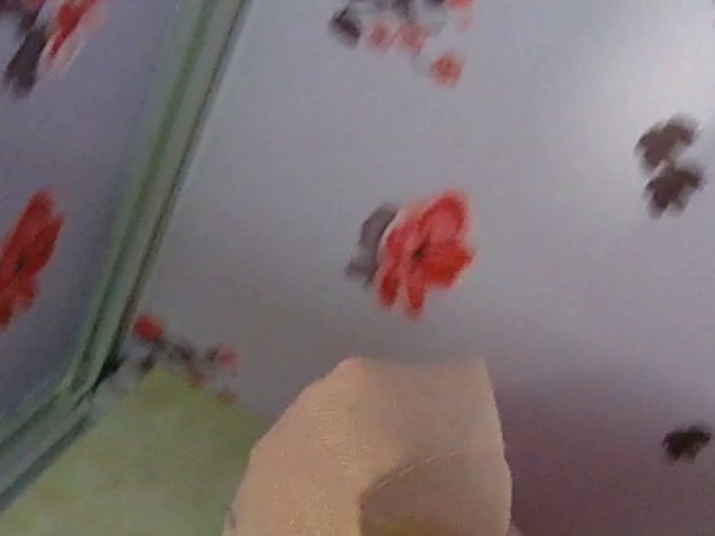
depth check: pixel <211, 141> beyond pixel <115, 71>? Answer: Yes.
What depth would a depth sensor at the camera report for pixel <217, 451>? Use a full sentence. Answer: Along the camera's viewing axis, pixel <217, 451> is 671 millimeters out.
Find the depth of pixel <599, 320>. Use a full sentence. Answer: The camera is separated from pixel <599, 320> by 566 millimeters.
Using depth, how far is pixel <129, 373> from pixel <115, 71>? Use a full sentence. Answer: As the crow flies, pixel <129, 373> to pixel <115, 71> is 302 millimeters.
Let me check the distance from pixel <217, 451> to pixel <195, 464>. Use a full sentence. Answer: From pixel <217, 451> to pixel <195, 464> it is 24 millimeters.
